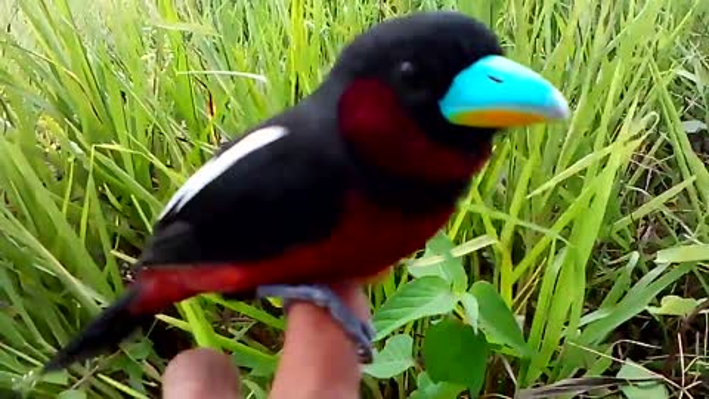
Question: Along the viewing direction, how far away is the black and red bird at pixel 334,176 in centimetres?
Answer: Roughly 42.8 centimetres.

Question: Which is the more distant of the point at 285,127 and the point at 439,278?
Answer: the point at 439,278

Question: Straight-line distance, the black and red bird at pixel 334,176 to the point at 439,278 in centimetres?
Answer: The distance is about 14.4 centimetres.

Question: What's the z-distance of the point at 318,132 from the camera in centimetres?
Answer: Roughly 43.1 centimetres from the viewpoint.

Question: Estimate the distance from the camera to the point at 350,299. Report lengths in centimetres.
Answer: Depth: 45.2 centimetres.

